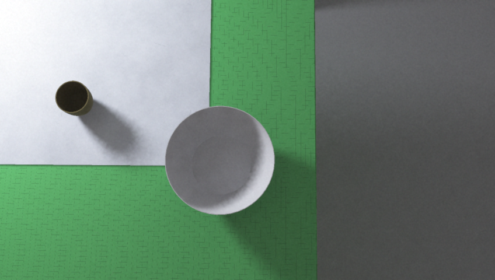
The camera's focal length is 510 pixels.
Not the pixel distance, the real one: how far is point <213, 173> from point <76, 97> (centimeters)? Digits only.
27.0
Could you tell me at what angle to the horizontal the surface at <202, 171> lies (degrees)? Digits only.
0
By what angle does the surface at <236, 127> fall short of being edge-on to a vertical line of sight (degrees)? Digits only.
38
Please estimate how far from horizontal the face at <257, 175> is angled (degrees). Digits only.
50
